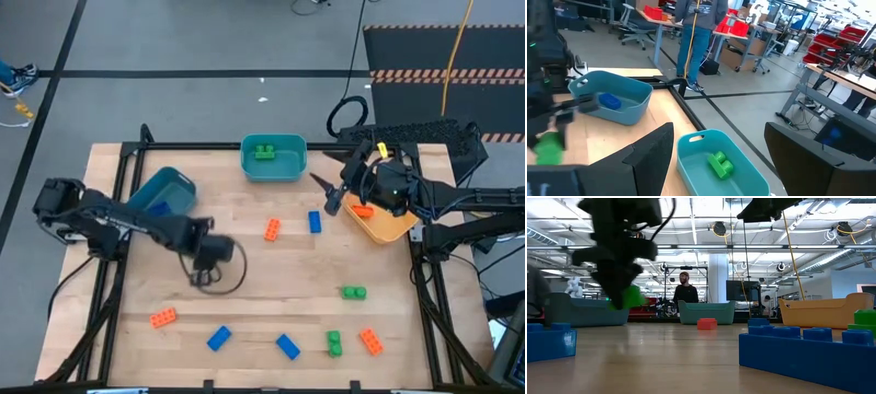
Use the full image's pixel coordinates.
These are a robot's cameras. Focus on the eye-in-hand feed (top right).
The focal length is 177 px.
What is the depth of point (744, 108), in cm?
244.6
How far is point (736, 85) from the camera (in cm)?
302.0
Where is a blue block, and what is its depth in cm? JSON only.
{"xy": [609, 100], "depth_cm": 53.6}
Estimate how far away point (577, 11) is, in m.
3.376
